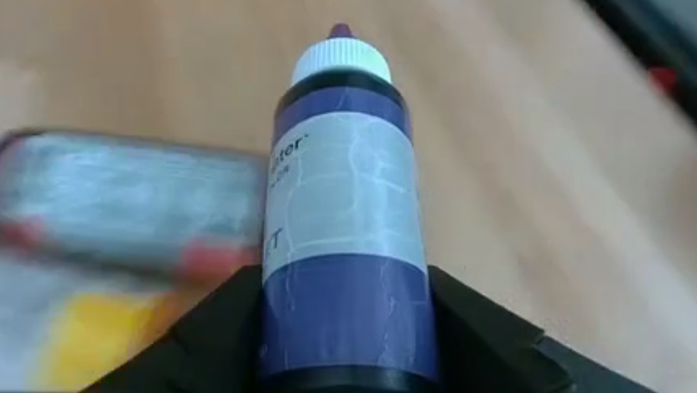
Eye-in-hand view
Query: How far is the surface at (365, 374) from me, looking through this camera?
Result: About 7.6 cm.
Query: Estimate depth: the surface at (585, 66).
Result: About 22.8 cm.
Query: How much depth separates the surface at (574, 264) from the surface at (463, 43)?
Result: About 5.5 cm.
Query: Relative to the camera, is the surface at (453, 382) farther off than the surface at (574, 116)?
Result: No.
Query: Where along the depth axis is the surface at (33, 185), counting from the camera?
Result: About 12.6 cm.
